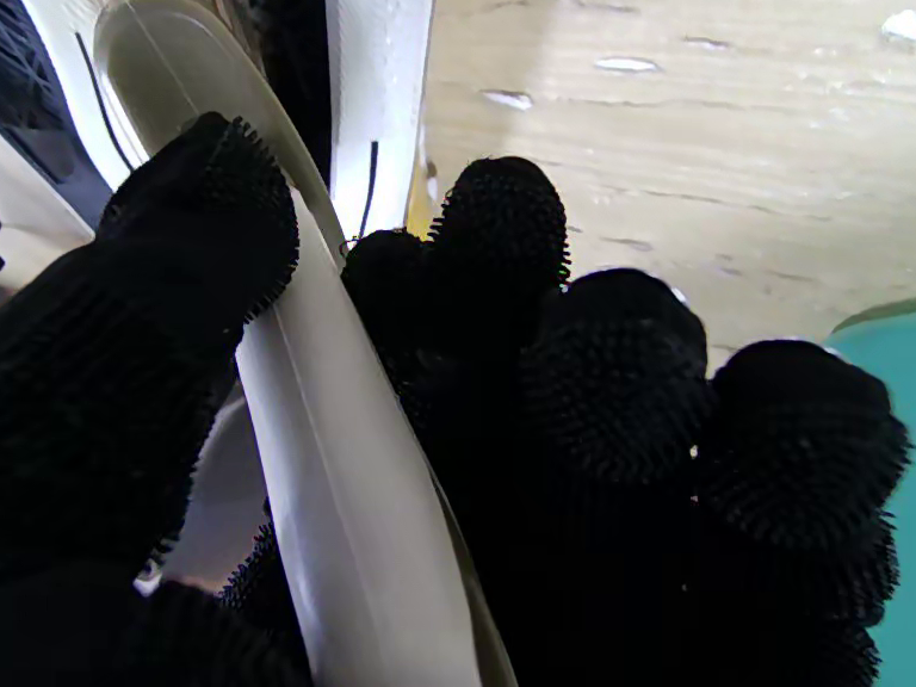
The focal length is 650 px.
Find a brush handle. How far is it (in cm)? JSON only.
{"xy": [366, 545], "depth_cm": 7.7}
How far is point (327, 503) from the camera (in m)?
0.08
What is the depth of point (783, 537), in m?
0.08
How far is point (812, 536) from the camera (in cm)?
8.0
